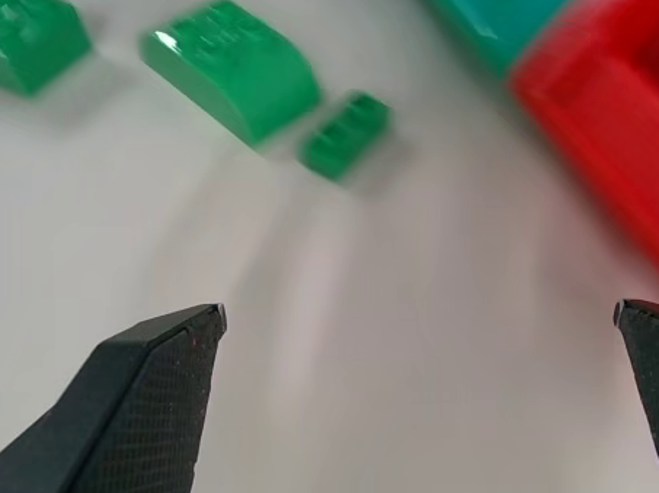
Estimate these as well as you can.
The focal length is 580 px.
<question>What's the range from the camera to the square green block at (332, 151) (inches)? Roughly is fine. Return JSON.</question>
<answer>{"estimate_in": 7}</answer>
